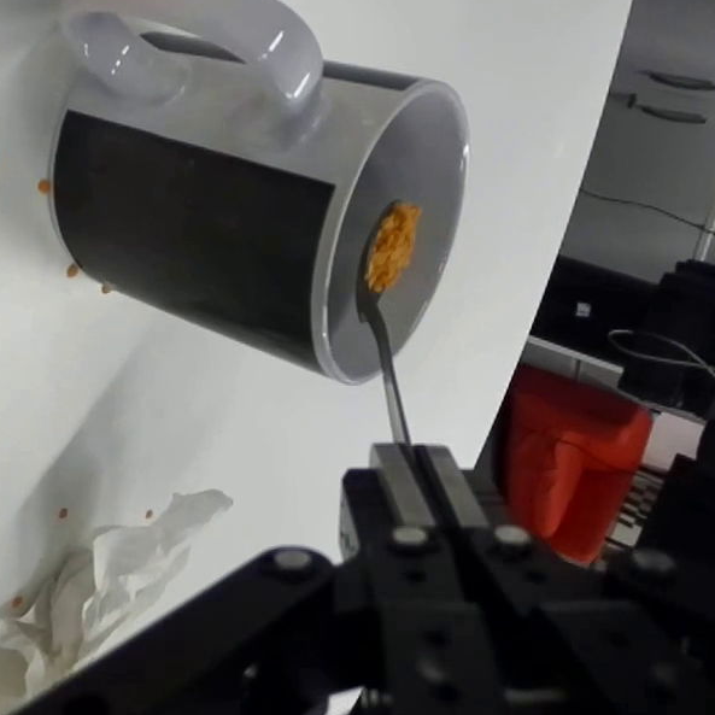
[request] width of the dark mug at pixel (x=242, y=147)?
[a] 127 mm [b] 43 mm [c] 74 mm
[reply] a
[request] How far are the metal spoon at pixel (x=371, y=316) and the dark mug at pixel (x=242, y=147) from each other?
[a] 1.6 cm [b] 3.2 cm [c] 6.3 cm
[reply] c
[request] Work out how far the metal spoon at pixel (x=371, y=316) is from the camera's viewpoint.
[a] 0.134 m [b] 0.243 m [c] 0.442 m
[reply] b
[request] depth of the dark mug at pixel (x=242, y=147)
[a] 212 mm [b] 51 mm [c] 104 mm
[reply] a
